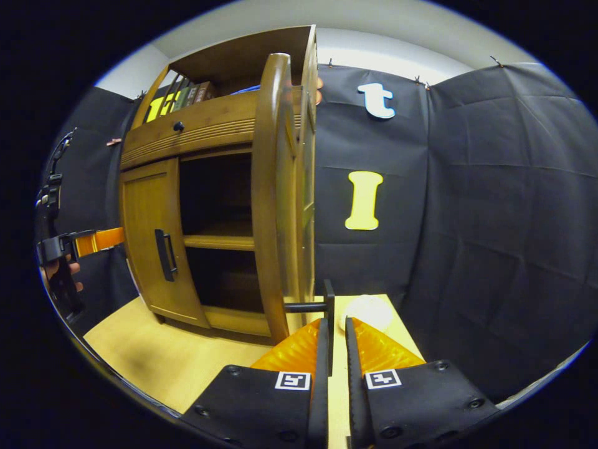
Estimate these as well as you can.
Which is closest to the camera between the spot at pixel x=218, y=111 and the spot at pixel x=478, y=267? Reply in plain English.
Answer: That would be the spot at pixel x=218, y=111.
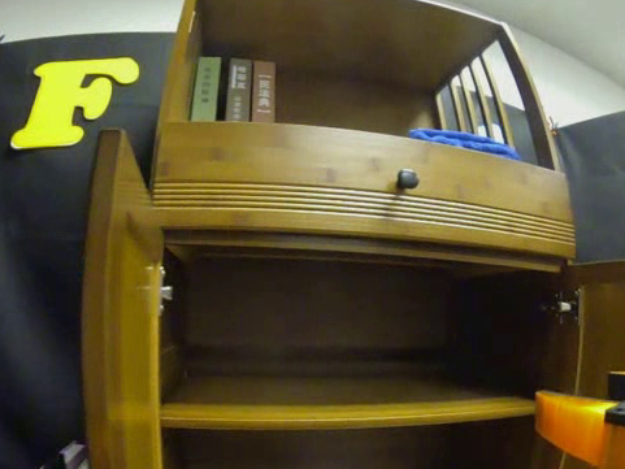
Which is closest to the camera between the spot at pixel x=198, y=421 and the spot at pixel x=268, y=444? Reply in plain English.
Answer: That would be the spot at pixel x=198, y=421.
